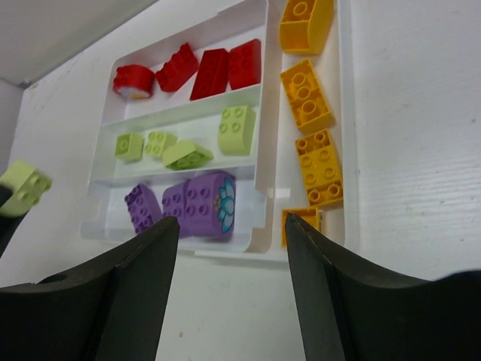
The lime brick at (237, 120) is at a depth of 30.1 cm.
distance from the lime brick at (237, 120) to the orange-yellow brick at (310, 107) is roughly 7.4 cm
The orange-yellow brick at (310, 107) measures 3.1 cm across.
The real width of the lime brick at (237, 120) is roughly 3.6 cm.
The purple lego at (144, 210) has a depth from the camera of 34.1 cm.
